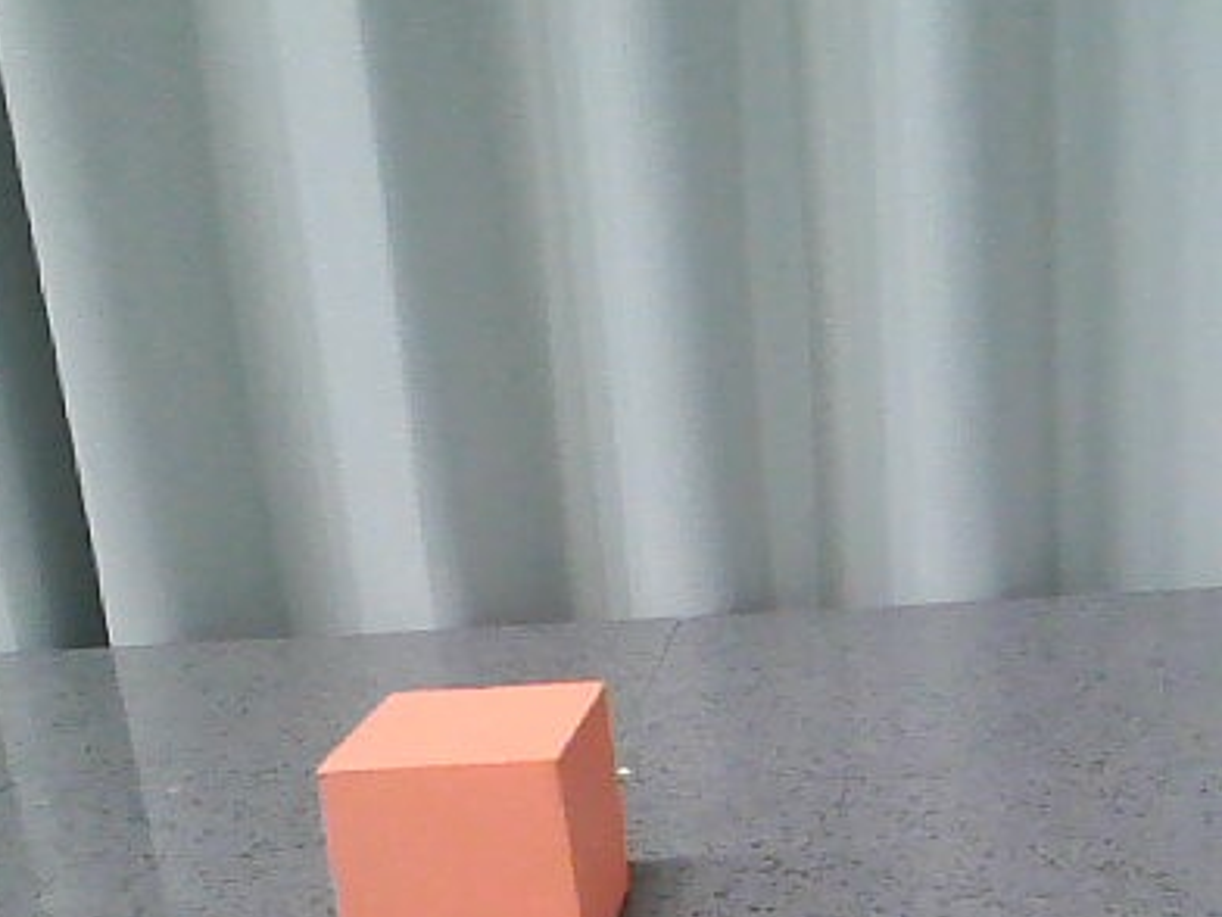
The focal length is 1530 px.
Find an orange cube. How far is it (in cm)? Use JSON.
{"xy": [469, 800], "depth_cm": 37.2}
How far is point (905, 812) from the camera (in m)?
0.477
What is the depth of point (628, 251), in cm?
68.7
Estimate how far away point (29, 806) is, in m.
0.545
